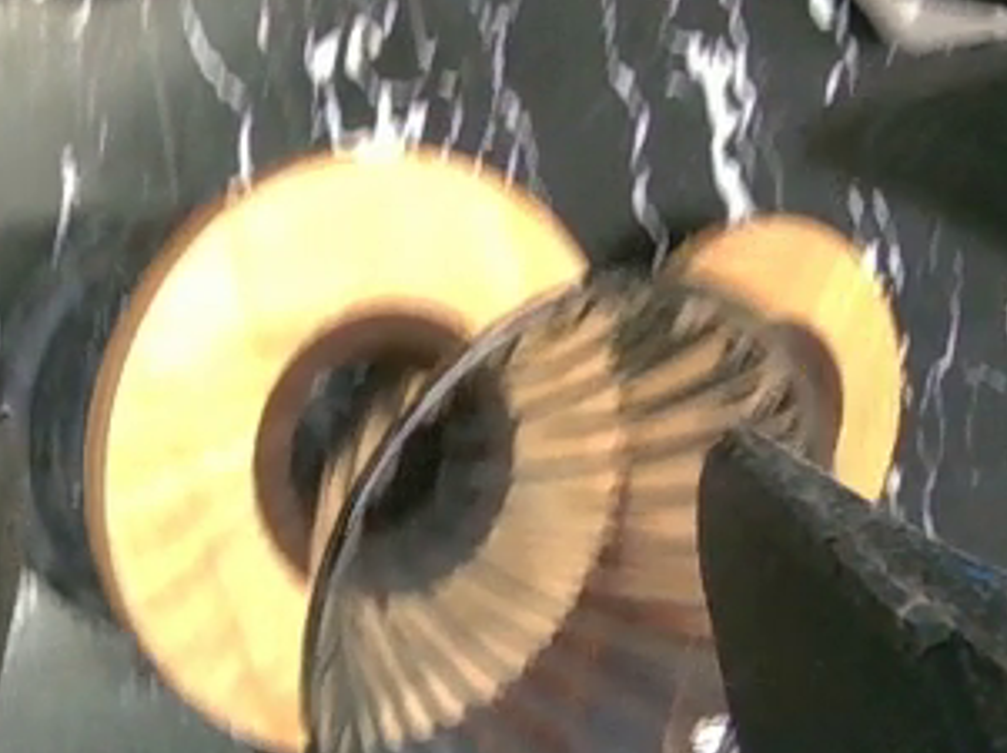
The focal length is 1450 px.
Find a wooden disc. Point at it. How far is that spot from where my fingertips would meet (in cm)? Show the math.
Where the fingertips would meet: at (355, 444), depth ~ 14.9 cm
Wooden disc: at (369, 256), depth ~ 28.4 cm
Forward = object depth - fingertip depth = 28.4 - 14.9 = 13.5 cm
Right of the fingertips ~ 0.1 cm
Down from the fingertips ~ -2.1 cm
Total distance = sqrt(forward**2 + right**2 + down**2) = sqrt(13.5**2 + 0.1**2 + (-2.1)**2) = 13.7 cm
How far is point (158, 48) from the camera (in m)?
0.37
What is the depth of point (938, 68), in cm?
25.9
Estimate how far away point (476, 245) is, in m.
0.30
